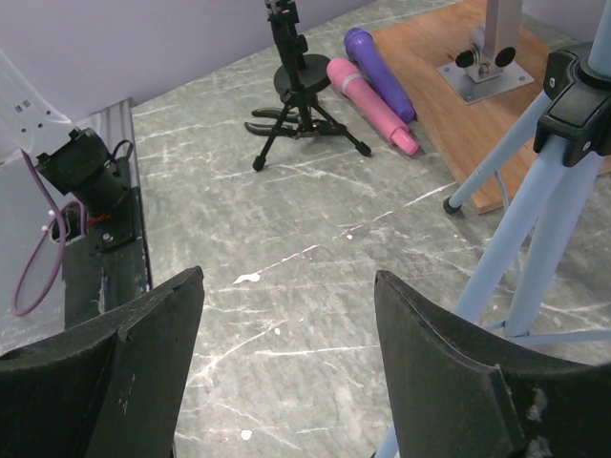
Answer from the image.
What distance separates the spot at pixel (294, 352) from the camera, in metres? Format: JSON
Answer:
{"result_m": 0.436}
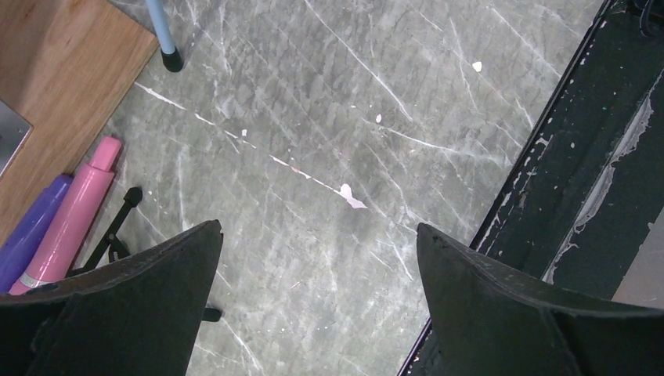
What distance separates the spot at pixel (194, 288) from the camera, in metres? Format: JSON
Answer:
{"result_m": 0.120}
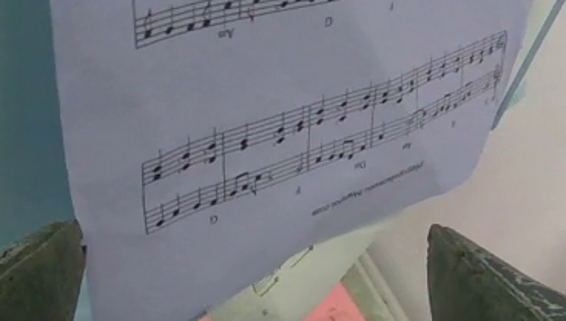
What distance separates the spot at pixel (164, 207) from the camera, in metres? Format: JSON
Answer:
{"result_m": 0.165}
